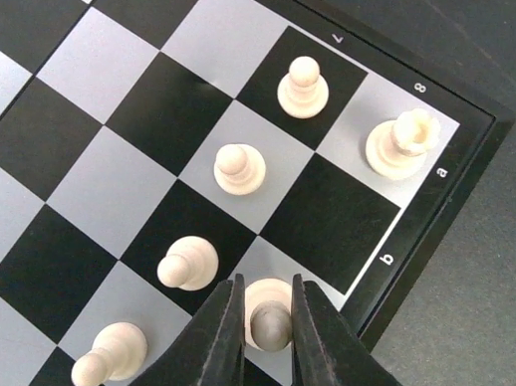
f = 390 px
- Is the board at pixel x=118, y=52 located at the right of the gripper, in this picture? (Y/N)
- N
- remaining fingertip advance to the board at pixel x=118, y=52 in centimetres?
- 6.5 cm
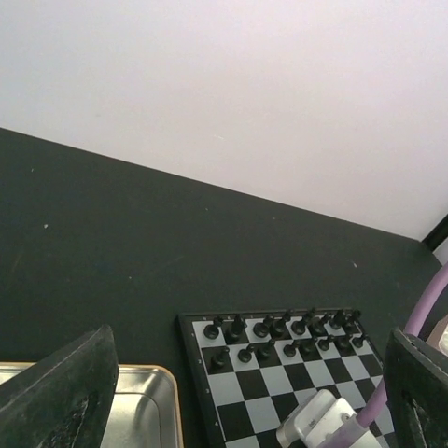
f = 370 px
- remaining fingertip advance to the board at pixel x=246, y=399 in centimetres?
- 18.5 cm
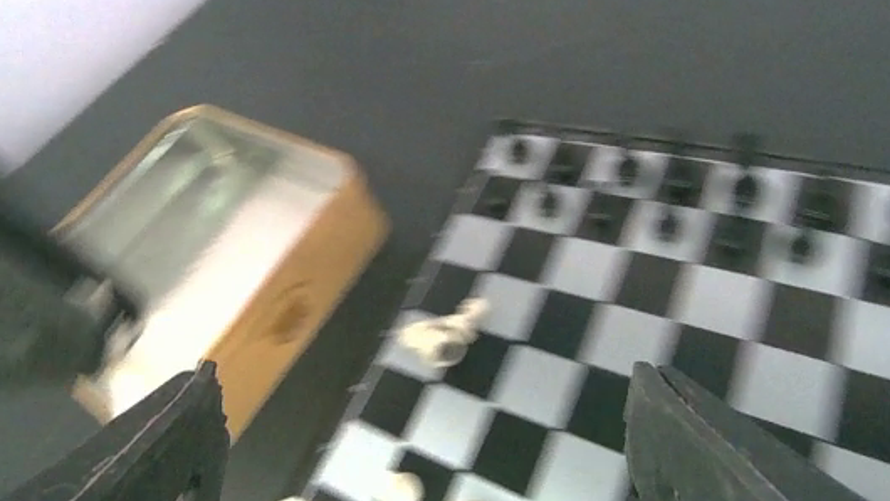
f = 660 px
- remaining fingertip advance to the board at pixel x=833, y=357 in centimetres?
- 13.5 cm
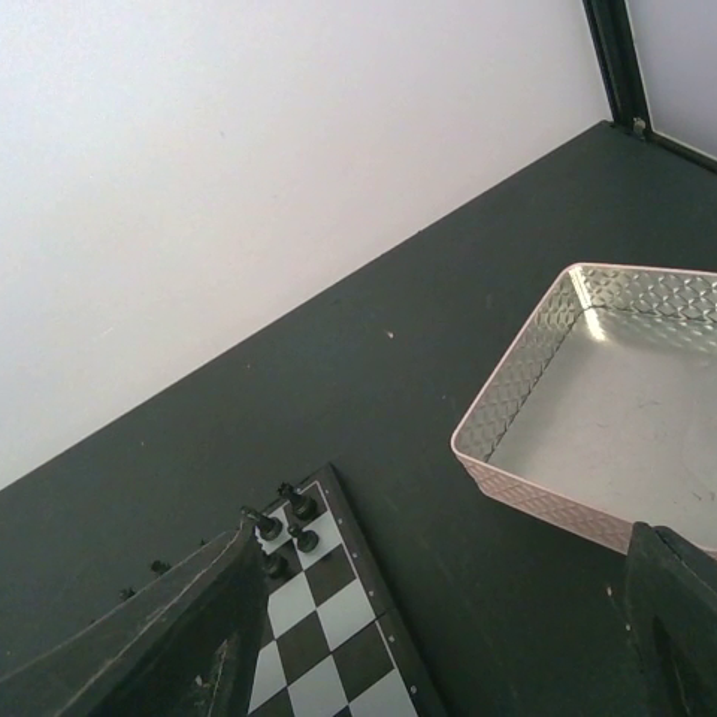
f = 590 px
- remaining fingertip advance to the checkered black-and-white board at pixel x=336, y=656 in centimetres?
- 15.5 cm
